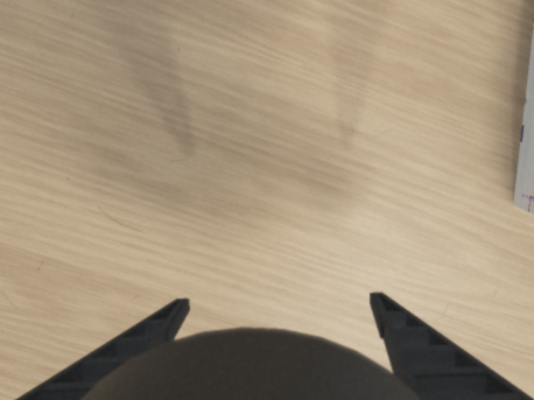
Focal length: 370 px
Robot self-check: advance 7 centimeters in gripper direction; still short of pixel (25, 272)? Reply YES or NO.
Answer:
NO
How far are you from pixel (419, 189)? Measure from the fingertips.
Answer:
~7.7 centimeters
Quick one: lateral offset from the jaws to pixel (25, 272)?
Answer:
Left by 11.1 centimeters
